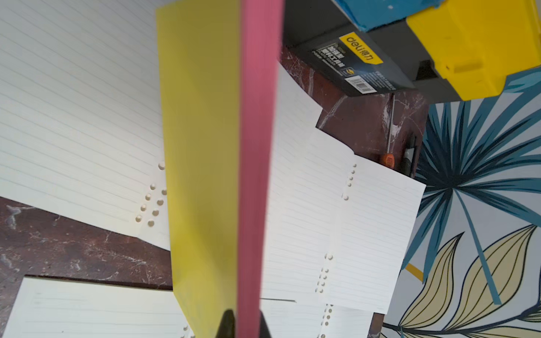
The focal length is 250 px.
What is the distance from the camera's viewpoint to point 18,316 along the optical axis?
0.155m

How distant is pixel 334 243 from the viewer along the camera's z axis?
38.2cm

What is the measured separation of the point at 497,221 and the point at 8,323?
2.219ft

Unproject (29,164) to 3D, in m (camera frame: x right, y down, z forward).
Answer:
(-0.170, -0.003, 0.155)

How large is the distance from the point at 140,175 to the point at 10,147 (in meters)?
0.086

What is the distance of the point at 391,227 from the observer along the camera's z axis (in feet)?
1.388

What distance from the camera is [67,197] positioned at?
0.560ft

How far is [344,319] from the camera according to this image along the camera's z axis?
419 mm

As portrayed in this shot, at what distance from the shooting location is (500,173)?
0.503 meters

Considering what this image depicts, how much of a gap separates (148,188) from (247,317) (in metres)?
0.179

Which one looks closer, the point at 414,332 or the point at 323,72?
the point at 323,72

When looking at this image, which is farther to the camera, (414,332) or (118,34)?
(414,332)

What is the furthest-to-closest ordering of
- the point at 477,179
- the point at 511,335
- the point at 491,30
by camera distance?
the point at 477,179 > the point at 511,335 > the point at 491,30

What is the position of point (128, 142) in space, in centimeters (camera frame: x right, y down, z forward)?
(-11.8, -2.1, 19.5)

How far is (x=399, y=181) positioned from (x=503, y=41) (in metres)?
0.242

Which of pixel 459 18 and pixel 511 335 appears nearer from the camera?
pixel 459 18

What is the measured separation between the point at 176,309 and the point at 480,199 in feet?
1.844

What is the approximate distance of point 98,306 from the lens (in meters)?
0.188

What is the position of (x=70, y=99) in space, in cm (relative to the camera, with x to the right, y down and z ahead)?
(-14.8, -4.8, 16.9)

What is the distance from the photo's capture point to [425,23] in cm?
19.3

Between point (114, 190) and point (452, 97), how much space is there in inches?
12.80

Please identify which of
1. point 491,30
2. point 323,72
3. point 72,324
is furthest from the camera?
point 323,72

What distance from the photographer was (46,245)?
0.165 meters
